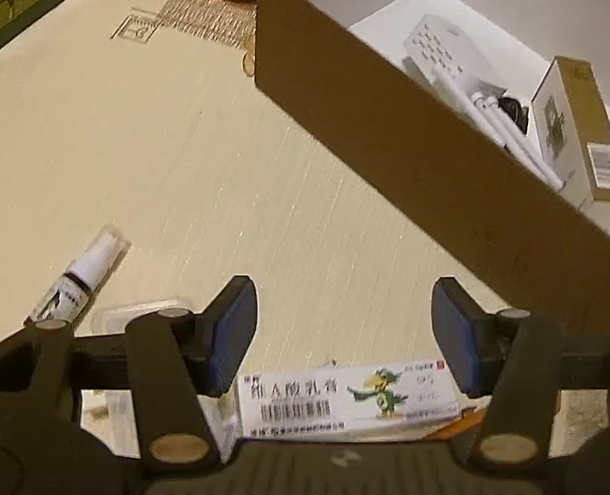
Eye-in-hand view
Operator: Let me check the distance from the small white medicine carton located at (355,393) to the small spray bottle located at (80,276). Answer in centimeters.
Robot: 18 centimetres
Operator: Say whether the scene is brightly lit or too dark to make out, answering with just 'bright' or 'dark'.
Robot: Bright
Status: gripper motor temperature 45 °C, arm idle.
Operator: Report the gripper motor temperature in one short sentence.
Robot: The gripper motor temperature is 45 °C.
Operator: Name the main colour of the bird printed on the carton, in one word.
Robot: Green
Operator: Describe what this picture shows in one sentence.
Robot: A black two-fingered gripper is over a cream-coloured surface with a white carton bearing Chinese text and a cartoon bird, a small bottle with a white cap, and an open brown box holding various items.
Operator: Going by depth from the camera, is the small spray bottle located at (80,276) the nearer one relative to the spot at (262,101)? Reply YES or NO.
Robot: YES
